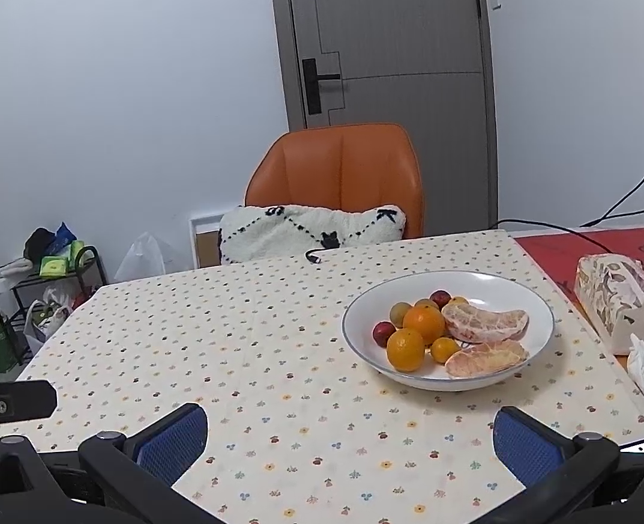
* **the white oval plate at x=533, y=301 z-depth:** 42.7 cm
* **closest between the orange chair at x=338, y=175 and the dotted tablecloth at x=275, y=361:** the dotted tablecloth
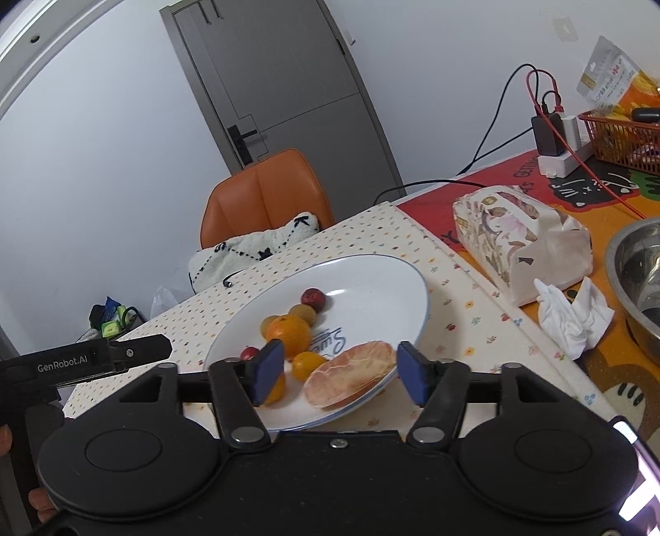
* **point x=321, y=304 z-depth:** 31.8 cm
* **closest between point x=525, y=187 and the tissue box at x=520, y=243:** the tissue box at x=520, y=243
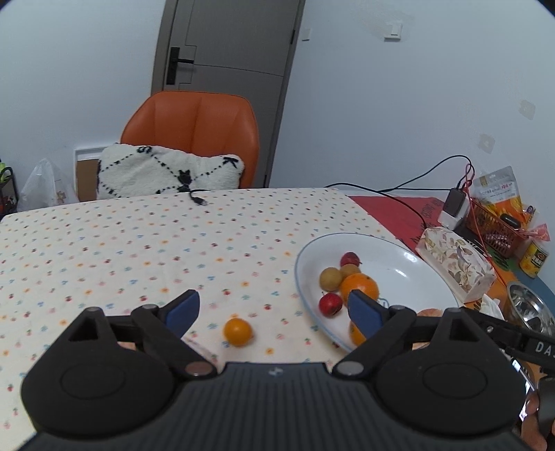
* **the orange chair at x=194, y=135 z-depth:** 82.9 cm
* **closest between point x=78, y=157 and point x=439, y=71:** point x=439, y=71
